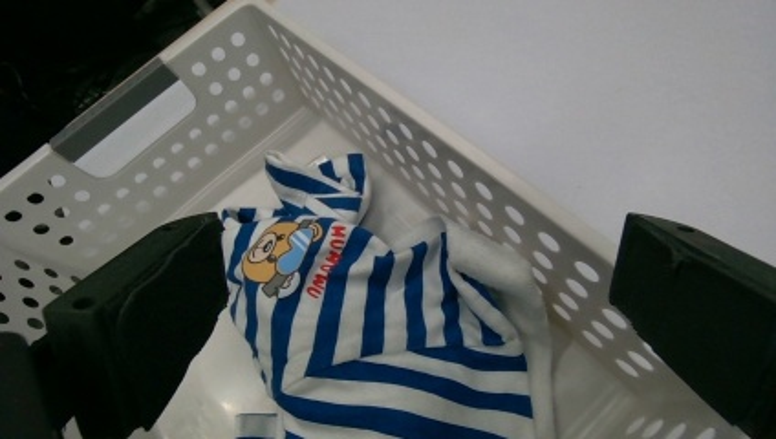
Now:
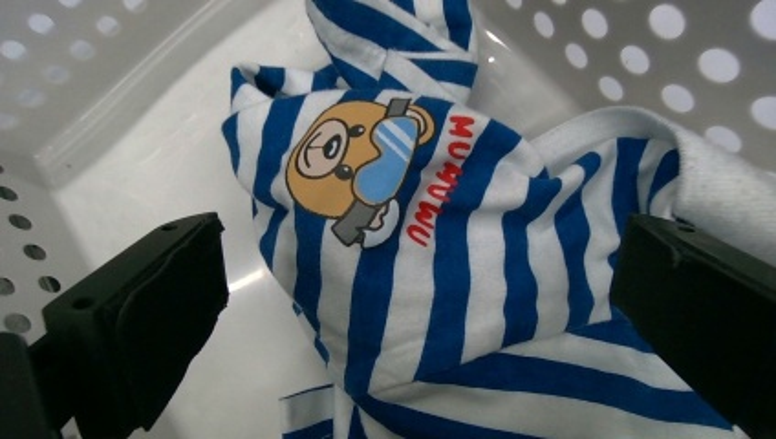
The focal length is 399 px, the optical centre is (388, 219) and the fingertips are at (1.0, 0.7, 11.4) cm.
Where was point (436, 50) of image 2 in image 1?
[336, 192]
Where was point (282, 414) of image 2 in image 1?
[237, 425]
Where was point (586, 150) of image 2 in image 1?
[419, 241]
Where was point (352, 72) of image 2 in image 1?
[291, 207]
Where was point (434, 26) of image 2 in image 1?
[344, 179]
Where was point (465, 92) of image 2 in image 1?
[352, 214]
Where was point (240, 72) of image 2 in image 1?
[227, 211]
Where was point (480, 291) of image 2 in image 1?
[346, 322]
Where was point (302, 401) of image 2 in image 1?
[252, 420]
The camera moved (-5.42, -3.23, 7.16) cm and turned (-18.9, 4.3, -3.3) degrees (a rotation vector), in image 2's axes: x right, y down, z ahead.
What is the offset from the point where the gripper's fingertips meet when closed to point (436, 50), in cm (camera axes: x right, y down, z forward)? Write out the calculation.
Match in image 1: (336, 192)
Lens distortion: small
Without the rotation = (336, 192) rotated by (18.9, -4.3, 3.3) degrees = (305, 46)
Disparity in x = 305 - 436 = -131 px
Pixels from centre = 305 - 388 = -83 px
Depth = (focal length · move right - pixels from centre · move ahead) / disparity = (399 · (-5.42) - (-83) · 7.16) / (-131) = (-2162.58 - (-594.28)) / (-131) = -1568.3 / (-131) = 12.0 cm
Right of the camera = (x - centre x) · depth / focal length = (436 - 388) · 12.0 / 399 = 1.4 cm
Down from the camera = (y - centre y) · depth / focal length = (50 - 219) · 12.0 / 399 = -5.1 cm
From the fingertips = (right, down, depth) - fingertips = (1.4, -5.1, 12.0) - (1.0, 0.7, 11.4) = (0.4, -5.8, 0.6) cm
Between the fingers? no
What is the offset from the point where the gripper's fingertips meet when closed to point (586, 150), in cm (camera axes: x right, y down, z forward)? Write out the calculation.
Match in image 1: (419, 241)
Lens distortion: small
Without the rotation = (419, 241) rotated by (18.9, -4.3, 3.3) degrees = (392, 108)
Disparity in x = 392 - 586 = -194 px
Pixels from centre = 392 - 388 = 4 px
Depth = (focal length · move right - pixels from centre · move ahead) / disparity = (399 · (-5.42) - 4 · 7.16) / (-194) = (-2162.58 - 28.64) / (-194) = -2191.22 / (-194) = 11.3 cm
Right of the camera = (x - centre x) · depth / focal length = (586 - 388) · 11.3 / 399 = 5.6 cm
Down from the camera = (y - centre y) · depth / focal length = (150 - 219) · 11.3 / 399 = -2.0 cm
From the fingertips = (right, down, depth) - fingertips = (5.6, -2.0, 11.3) - (1.0, 0.7, 11.4) = (4.6, -2.7, -0.1) cm
Between the fingers? no
